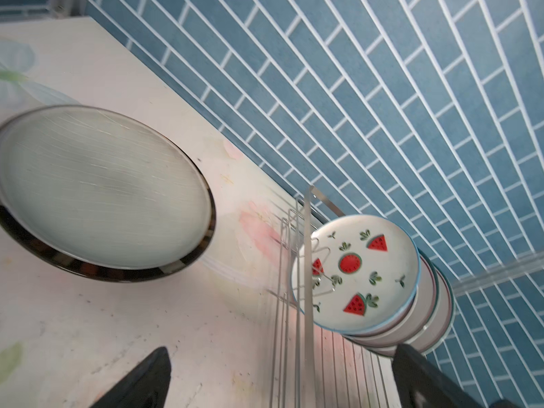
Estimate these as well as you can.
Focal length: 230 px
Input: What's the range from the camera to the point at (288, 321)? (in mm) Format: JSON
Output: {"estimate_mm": 369}
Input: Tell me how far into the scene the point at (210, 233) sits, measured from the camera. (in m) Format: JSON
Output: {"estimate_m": 0.326}
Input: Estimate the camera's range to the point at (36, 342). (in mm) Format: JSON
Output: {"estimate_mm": 183}
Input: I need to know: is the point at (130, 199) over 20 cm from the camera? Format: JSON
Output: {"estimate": true}
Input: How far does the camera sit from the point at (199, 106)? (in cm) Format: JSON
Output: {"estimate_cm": 53.8}
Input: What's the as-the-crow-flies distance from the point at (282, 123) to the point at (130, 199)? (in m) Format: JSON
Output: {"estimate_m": 0.354}
